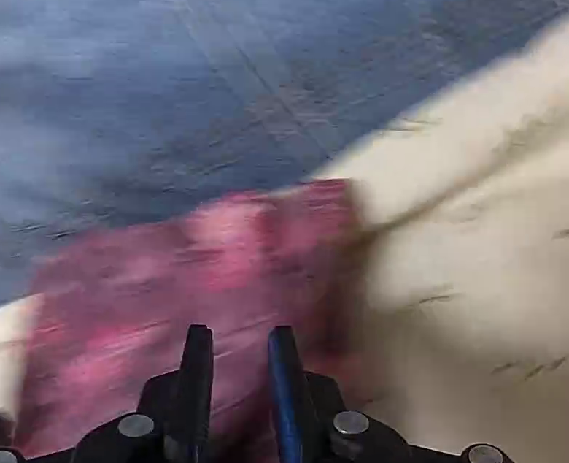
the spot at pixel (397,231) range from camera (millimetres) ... 179
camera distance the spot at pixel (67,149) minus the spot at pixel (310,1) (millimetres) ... 80
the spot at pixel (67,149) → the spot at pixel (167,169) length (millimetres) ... 76
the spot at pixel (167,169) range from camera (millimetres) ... 282
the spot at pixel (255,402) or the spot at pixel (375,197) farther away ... spot at pixel (375,197)
